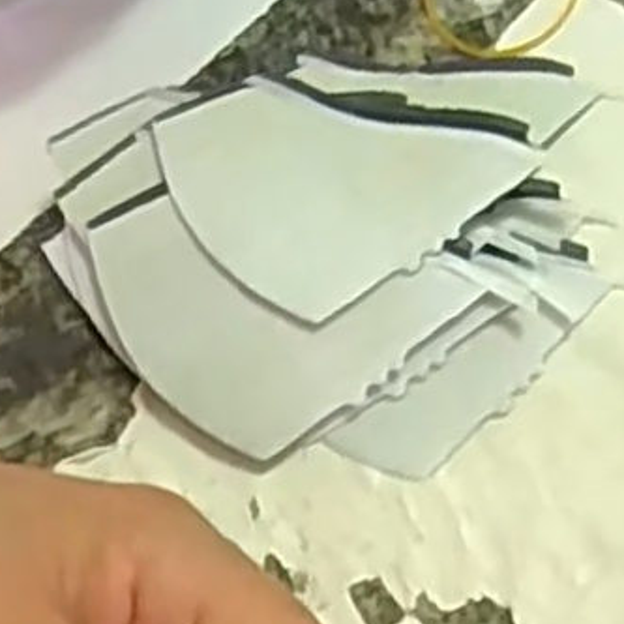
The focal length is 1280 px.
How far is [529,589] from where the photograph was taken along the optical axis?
29.9 cm

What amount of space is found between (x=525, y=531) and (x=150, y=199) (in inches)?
4.84

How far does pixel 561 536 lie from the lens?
0.302m

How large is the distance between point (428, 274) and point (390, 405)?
0.112 feet

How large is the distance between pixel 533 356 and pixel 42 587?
0.446 ft

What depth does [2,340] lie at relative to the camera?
34.1 centimetres

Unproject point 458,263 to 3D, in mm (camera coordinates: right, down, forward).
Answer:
(35, -12, 306)

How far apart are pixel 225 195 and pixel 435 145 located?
0.176ft

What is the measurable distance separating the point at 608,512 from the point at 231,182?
0.122m

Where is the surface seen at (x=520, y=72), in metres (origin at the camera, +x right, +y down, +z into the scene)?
(0.056, -0.064, 0.339)

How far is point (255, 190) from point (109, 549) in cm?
11.2

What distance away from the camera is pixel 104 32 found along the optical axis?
0.396 metres

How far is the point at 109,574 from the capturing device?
9.28 inches

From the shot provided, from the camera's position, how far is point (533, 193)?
32.9 cm

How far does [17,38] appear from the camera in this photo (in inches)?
15.70

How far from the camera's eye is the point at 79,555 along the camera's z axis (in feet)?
0.772

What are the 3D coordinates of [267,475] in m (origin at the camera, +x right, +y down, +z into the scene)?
(-0.011, 0.039, 0.318)

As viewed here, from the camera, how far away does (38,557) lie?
9.16 inches
